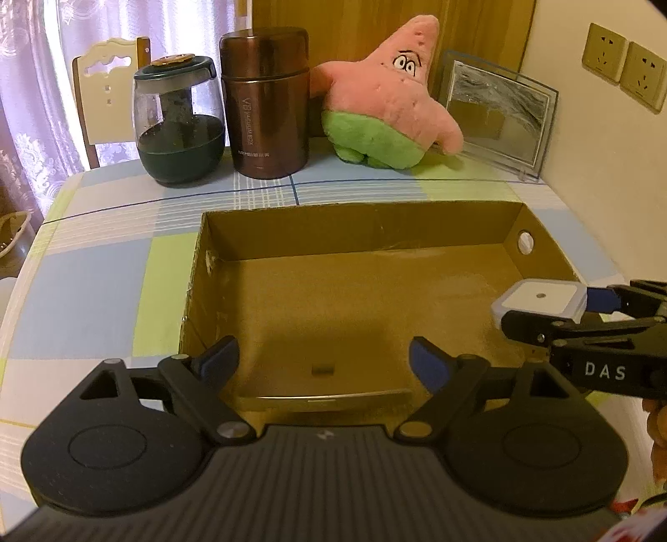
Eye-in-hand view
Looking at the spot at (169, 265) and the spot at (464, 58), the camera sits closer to the spot at (169, 265).
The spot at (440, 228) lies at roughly 30 centimetres from the camera.
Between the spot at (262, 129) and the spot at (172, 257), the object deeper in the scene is the spot at (262, 129).
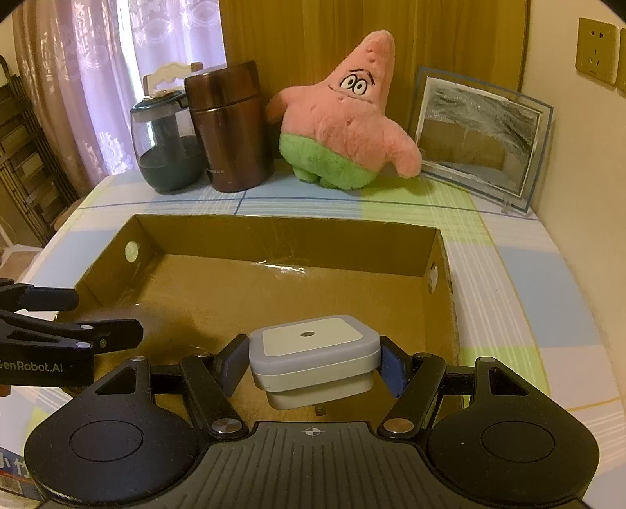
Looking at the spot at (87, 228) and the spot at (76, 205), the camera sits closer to the spot at (87, 228).
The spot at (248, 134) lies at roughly 38 centimetres from the camera.
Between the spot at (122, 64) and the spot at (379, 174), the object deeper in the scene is the spot at (122, 64).
